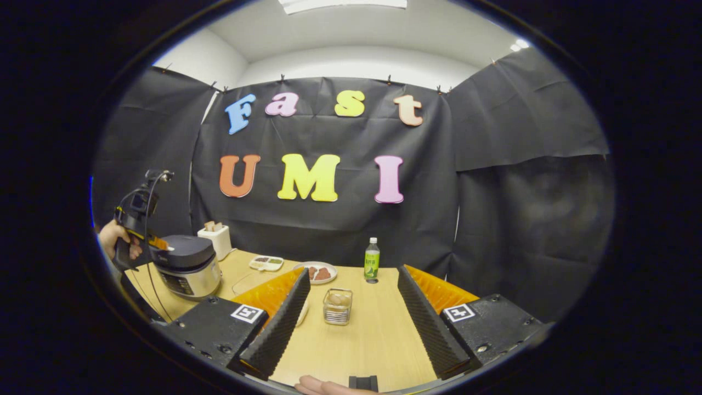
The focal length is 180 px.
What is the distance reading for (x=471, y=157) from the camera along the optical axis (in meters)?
0.817

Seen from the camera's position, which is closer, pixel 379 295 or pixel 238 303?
pixel 238 303

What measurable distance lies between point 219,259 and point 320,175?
76.8cm

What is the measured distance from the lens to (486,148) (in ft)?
2.280

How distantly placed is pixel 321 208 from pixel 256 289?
0.885 metres

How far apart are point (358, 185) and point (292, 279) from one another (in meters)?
0.873

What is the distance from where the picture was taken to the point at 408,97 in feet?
3.197

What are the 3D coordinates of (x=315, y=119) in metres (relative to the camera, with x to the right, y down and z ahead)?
(-0.226, -0.567, 0.970)

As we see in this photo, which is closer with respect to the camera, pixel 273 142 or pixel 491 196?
pixel 491 196

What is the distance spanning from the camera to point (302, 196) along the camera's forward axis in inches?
38.26

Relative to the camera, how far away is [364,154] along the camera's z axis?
38.70 inches

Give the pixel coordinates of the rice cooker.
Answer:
(186, 266)

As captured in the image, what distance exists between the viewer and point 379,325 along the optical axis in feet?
1.275

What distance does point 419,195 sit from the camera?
3.193 ft

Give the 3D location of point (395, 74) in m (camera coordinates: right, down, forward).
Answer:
(0.344, -1.120, 1.013)

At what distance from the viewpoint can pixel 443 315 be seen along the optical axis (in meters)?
0.062

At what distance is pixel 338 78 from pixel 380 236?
1242 mm

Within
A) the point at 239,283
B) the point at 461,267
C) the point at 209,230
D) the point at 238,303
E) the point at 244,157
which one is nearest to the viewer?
the point at 238,303

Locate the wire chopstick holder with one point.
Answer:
(337, 306)
